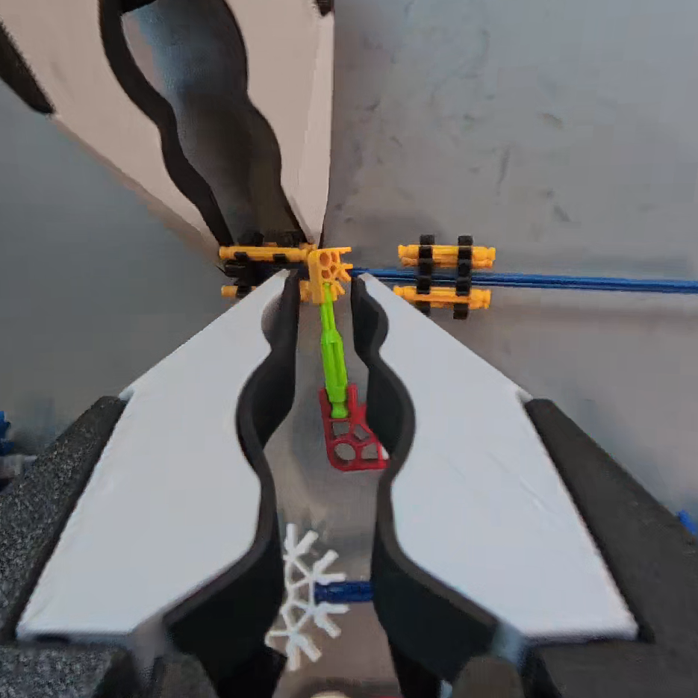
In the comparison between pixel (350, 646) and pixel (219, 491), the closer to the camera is pixel (219, 491).
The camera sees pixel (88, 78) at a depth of 137 mm.
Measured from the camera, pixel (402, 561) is 71 mm away.
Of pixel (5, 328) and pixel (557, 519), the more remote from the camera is pixel (5, 328).
